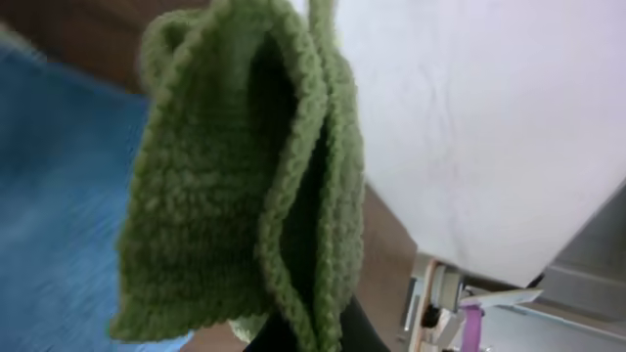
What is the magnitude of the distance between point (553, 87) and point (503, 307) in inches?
125.33

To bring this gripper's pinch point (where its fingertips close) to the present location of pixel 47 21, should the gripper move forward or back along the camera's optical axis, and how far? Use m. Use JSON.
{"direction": "forward", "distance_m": 0.080}

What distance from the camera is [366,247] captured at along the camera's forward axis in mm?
657

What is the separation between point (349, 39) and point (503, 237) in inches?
27.62

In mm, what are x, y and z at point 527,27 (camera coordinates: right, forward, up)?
(173, 255, 121)

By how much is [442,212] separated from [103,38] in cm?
71.3

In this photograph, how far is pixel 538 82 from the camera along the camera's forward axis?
30.3cm

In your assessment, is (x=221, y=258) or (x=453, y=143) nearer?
(x=221, y=258)

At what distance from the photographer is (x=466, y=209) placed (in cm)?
67.6

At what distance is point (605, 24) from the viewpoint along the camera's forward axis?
237 mm

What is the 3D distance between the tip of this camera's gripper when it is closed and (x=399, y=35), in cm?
27.4

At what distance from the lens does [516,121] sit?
1.195ft

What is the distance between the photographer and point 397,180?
0.623 metres

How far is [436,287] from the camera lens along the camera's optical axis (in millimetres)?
1358

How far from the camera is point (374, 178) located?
25.53 inches

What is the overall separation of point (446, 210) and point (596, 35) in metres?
0.512

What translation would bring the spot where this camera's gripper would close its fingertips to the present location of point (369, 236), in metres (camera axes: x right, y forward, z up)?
(0.113, 0.565, -0.089)

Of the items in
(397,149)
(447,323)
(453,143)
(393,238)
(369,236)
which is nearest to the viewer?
(453,143)

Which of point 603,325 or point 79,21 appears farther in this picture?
point 603,325

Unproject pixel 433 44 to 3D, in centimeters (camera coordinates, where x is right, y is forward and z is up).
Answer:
(11.1, 29.7, 12.4)

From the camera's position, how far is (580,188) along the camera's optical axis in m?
0.462

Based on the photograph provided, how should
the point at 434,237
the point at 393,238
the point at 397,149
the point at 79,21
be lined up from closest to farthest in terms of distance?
the point at 79,21, the point at 397,149, the point at 393,238, the point at 434,237

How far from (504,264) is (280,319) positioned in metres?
1.216

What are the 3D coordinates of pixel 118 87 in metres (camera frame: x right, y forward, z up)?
(-0.132, 0.211, 0.060)

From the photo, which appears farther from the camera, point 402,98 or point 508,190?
point 508,190

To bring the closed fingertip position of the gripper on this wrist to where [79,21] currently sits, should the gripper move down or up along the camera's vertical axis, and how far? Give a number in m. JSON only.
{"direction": "up", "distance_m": 0.127}

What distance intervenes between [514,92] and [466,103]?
49 mm
